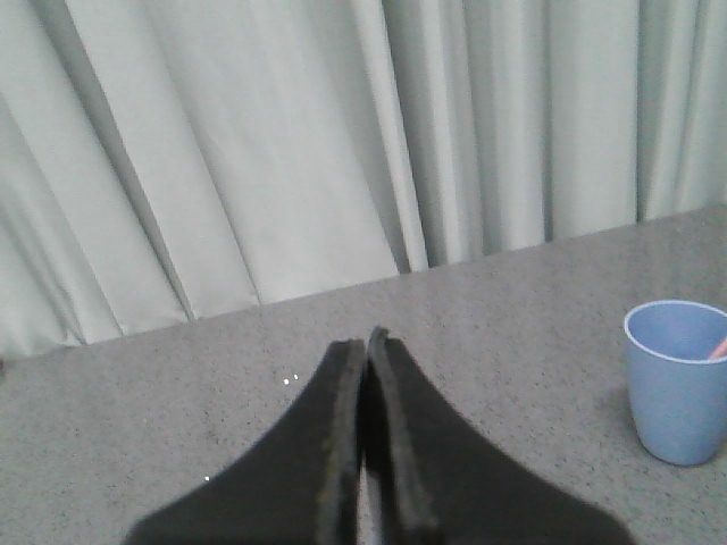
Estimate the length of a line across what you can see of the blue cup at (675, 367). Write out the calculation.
True size ≈ 12.2 cm
Edges: (675, 300), (675, 463)
Size in the image = 463 − 300 = 163 px
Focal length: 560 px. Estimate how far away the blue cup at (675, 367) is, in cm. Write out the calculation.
Distance = focal length × true size / size in the image = 560 × 12.2 / 163 = 41.9 cm
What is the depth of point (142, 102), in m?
0.617
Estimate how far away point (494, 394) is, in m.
0.526
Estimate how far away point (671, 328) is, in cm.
43.8
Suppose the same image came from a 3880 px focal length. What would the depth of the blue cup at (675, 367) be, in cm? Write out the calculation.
Distance = focal length × true size / size in the image = 3880 × 12.2 / 163 = 290.4 cm
